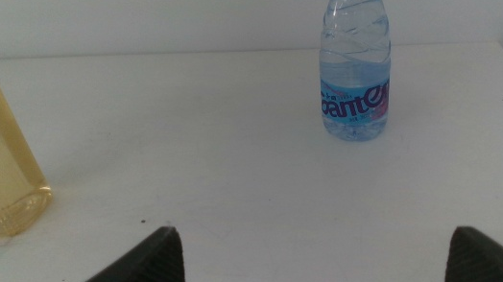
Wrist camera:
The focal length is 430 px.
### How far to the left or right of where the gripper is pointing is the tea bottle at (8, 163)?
Left by 22 centimetres

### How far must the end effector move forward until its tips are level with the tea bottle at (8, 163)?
21 centimetres

